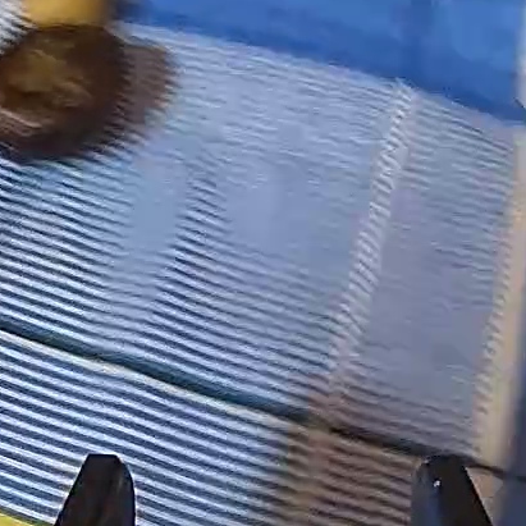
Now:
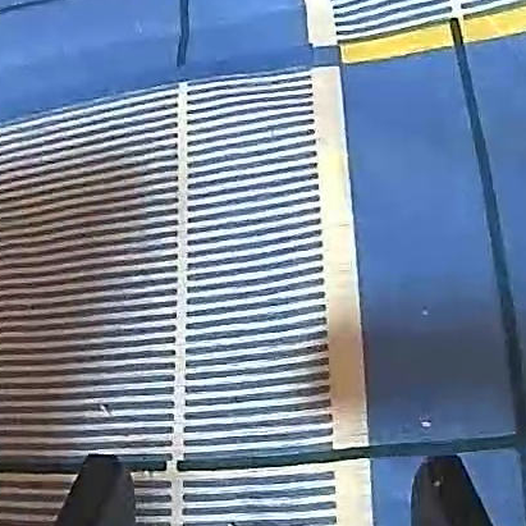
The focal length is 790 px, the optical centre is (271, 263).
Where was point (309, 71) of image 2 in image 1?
[514, 129]
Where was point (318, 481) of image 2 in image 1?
hidden
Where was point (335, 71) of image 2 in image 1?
out of view
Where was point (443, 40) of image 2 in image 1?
out of view
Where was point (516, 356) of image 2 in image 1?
out of view
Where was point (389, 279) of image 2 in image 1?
out of view
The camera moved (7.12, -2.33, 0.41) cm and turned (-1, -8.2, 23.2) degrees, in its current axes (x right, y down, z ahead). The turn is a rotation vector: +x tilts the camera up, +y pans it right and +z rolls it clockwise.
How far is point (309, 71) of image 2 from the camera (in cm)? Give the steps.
In image 1: (514, 129)
Lens distortion: too large to triangulate
Estimated depth: about 21.0 cm
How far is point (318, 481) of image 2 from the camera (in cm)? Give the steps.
In image 1: hidden, so can't triangulate
Estimated depth: about 16.3 cm
